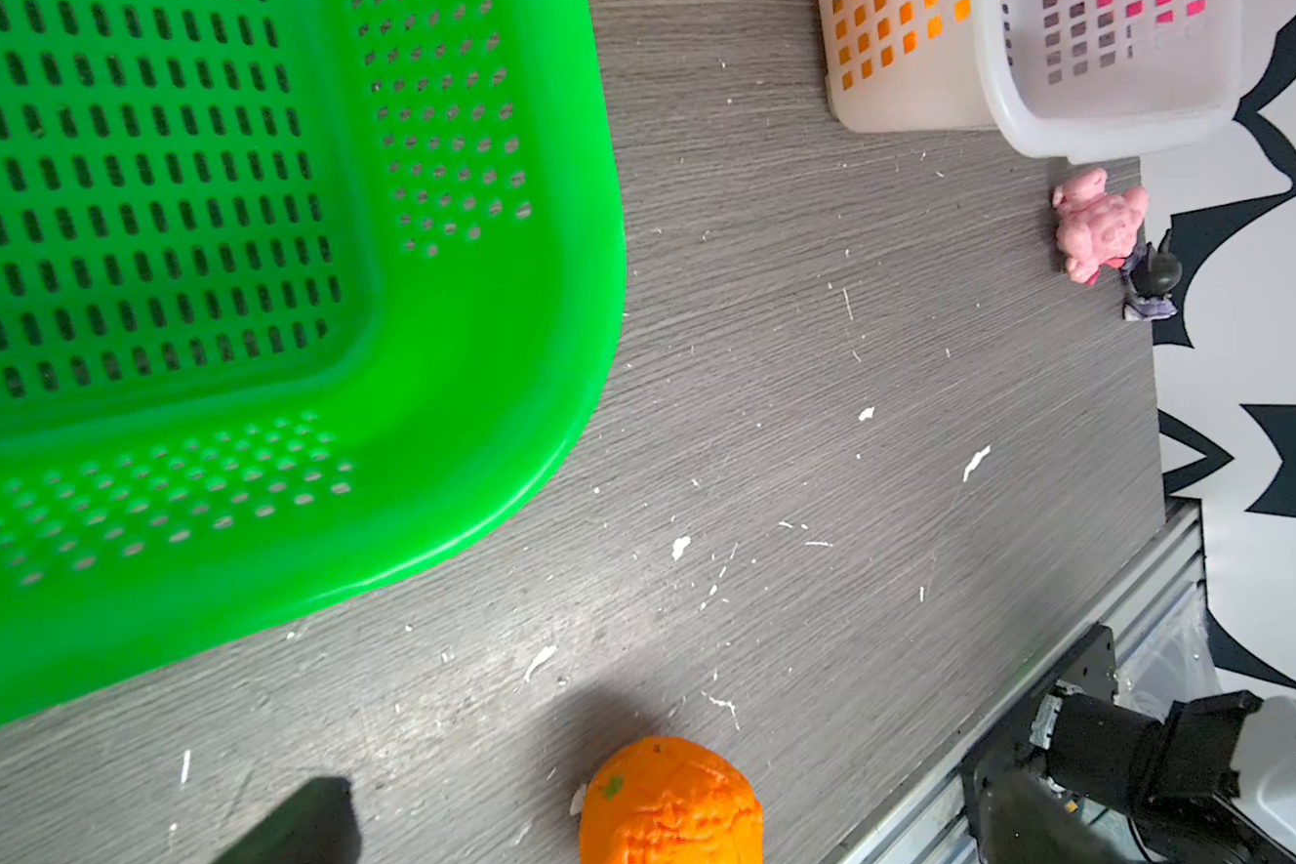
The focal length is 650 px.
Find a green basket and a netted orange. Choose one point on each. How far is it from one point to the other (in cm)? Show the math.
Green basket: at (165, 223), depth: about 18.1 cm
Netted orange: at (672, 808), depth: about 22.9 cm
Gap in the image plane: about 22.7 cm
Depth gap = 22.9 - 18.1 = 4.8 cm
Straight-line distance = sqrt(gap in the image plane^2 + depth gap^2) = sqrt(22.7^2 + 4.8^2) = 23.2 cm
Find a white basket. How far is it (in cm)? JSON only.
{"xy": [1057, 27], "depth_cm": 40.7}
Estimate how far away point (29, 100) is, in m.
0.164
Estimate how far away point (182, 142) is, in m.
0.181
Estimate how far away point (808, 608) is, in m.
0.339
